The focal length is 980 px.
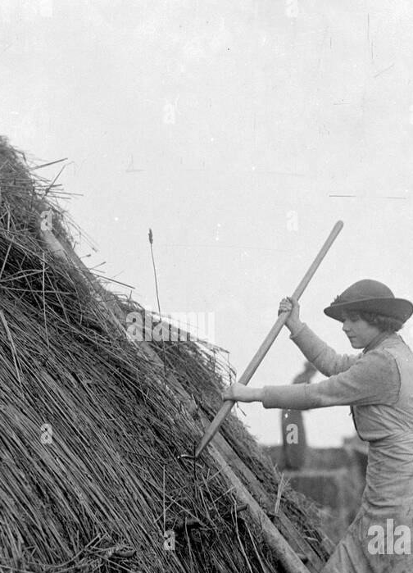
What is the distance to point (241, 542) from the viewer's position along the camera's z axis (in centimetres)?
391

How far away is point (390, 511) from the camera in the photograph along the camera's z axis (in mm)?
3980

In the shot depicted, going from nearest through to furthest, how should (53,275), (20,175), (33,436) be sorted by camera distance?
(33,436), (53,275), (20,175)

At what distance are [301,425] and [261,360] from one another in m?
4.27

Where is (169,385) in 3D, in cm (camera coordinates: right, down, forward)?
(-16, 44, 428)

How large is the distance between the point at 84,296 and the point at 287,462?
16.2 ft

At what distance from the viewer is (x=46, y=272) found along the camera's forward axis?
13.4 feet

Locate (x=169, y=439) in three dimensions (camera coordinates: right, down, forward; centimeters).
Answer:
(-15, 63, 398)

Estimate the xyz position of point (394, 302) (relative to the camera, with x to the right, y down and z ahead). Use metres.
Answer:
(0.79, 0.07, 4.12)

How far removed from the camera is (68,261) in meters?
4.23

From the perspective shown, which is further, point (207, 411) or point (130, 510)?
point (207, 411)

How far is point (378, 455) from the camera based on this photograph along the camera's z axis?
410 cm

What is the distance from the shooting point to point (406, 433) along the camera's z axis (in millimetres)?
4071

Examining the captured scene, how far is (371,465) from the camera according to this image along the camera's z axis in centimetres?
415

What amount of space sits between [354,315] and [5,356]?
150cm

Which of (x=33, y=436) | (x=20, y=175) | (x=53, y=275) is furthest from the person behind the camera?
(x=20, y=175)

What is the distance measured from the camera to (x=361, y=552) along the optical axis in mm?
4039

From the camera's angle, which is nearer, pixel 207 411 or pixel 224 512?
pixel 224 512

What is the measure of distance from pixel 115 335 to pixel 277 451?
5.21 m

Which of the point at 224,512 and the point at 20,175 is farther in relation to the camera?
the point at 20,175

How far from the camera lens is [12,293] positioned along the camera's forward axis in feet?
13.0

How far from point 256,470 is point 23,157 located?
7.18ft

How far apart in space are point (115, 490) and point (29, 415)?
43cm
